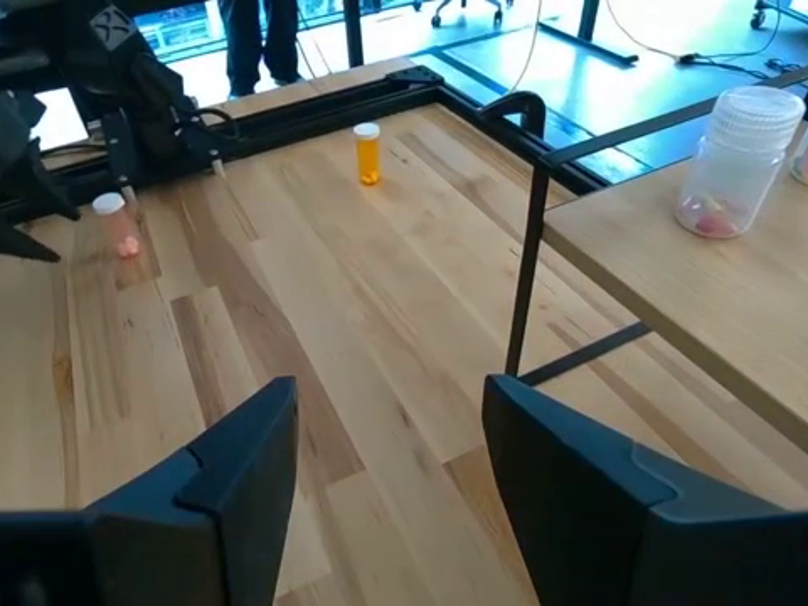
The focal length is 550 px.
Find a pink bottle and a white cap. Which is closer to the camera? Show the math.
Pink bottle: at (110, 207), depth ≈ 50.4 cm
White cap: at (758, 111), depth ≈ 22.1 cm
Comparison: 22.1 < 50.4
Closer to the camera: white cap
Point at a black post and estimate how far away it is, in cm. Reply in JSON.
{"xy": [354, 27], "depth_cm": 260.9}
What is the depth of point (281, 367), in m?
0.415
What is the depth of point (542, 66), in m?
2.841
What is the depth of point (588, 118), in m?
2.405
